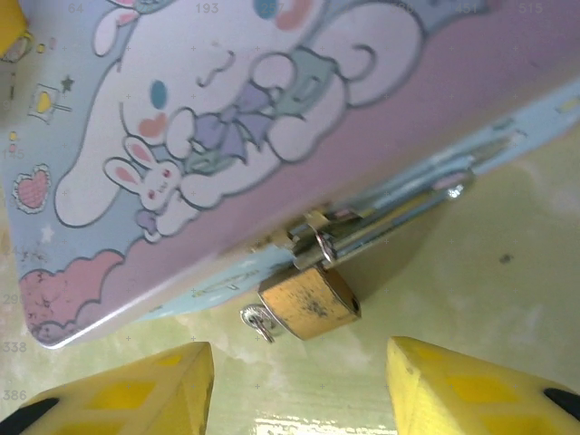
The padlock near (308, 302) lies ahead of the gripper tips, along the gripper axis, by two centimetres.
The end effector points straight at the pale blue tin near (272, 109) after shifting one centimetre to the left and six centimetres up.
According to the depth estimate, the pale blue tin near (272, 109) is seven centimetres from the camera.
